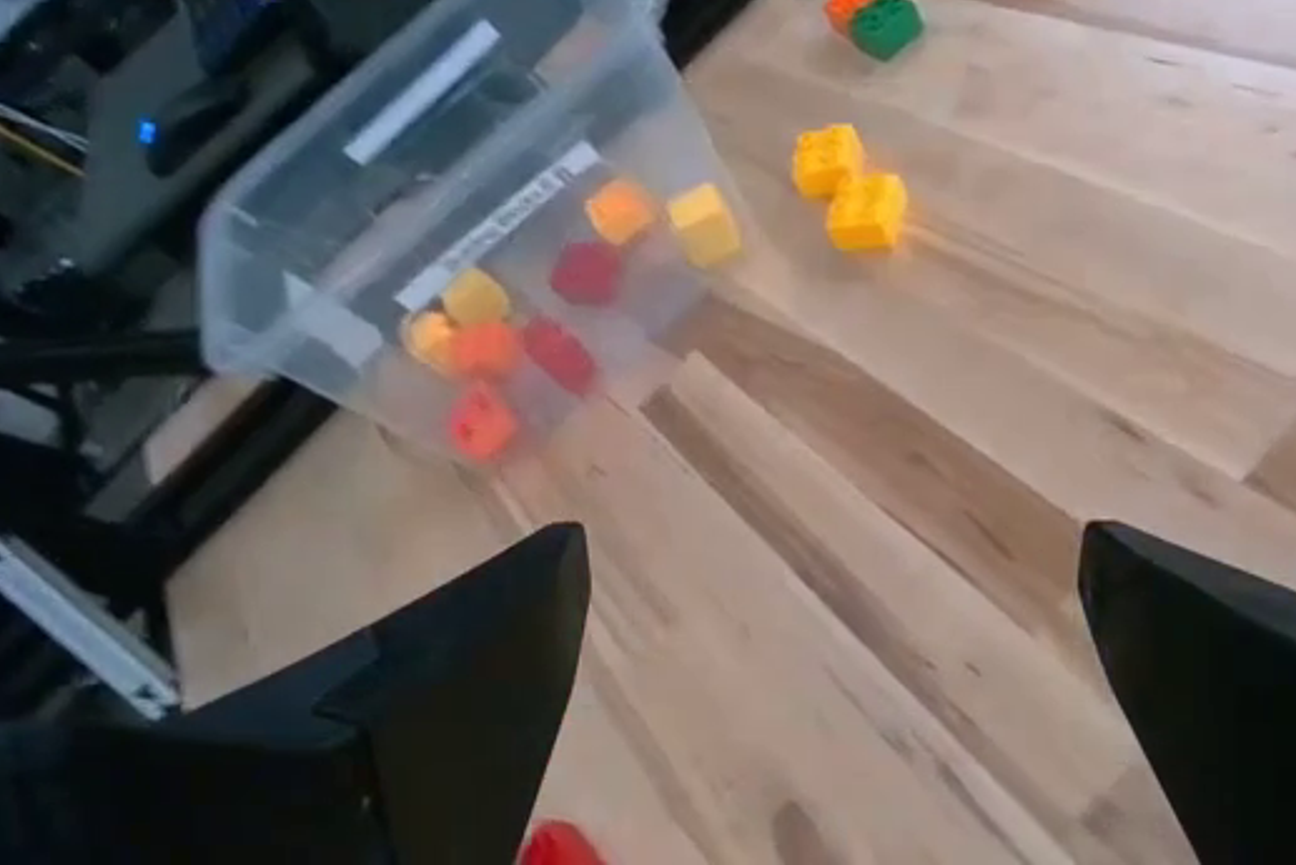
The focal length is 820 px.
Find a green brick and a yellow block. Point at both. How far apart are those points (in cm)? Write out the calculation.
Green brick: at (888, 23), depth ≈ 47.8 cm
Yellow block: at (871, 199), depth ≈ 40.6 cm
Difference in the image plane ≈ 12.4 cm
Depth difference = 47.8 − 40.6 = 7.2 cm
Total distance = √(difference in the image plane² + depth difference²) = √(12.4² + 7.2²) = 14.3 cm
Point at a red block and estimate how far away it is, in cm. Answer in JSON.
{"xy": [555, 349], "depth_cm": 42.2}
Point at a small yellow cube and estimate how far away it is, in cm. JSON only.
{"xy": [698, 211], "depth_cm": 41.3}
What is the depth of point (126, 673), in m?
0.483
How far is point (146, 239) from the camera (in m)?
0.800
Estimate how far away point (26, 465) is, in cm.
248.5
